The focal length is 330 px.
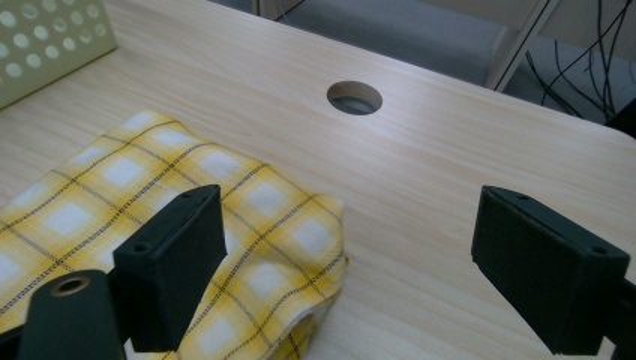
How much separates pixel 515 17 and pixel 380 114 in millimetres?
1362

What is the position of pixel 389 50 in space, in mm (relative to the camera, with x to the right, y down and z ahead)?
(378, -683, 1712)

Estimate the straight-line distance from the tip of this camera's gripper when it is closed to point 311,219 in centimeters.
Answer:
3.9

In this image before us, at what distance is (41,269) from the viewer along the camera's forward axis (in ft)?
0.41

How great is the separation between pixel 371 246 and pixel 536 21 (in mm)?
1458

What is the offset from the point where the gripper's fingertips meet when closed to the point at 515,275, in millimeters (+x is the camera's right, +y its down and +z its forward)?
(41, 17, -31)

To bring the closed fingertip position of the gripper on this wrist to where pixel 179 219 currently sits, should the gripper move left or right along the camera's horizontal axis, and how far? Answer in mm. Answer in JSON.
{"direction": "left", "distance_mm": 41}

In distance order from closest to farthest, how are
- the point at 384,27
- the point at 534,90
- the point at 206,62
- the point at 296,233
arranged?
the point at 296,233, the point at 206,62, the point at 534,90, the point at 384,27

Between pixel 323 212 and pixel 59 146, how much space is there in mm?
198

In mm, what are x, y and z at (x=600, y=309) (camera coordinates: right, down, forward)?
(57, 26, 65)

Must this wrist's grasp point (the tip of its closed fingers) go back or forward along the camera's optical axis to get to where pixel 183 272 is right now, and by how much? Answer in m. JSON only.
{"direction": "back", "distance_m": 0.039}

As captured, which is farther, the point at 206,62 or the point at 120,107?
the point at 206,62

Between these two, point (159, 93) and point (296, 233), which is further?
point (159, 93)

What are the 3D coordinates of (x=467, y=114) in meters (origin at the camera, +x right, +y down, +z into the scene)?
(0.134, -0.058, 0.291)

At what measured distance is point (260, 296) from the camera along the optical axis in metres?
0.13

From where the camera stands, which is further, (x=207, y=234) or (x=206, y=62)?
(x=206, y=62)

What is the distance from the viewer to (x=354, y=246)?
196 mm

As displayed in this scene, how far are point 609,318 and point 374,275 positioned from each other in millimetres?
127

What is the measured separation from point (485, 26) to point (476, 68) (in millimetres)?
549

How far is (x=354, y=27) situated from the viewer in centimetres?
183.4

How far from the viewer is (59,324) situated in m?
0.05

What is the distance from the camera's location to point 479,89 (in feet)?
1.05

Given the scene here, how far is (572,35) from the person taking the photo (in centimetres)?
120.5

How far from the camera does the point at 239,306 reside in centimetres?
13.7

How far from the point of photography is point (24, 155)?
21.5 cm

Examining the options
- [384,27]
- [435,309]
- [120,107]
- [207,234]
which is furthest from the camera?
[384,27]

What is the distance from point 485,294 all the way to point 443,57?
179.1 cm
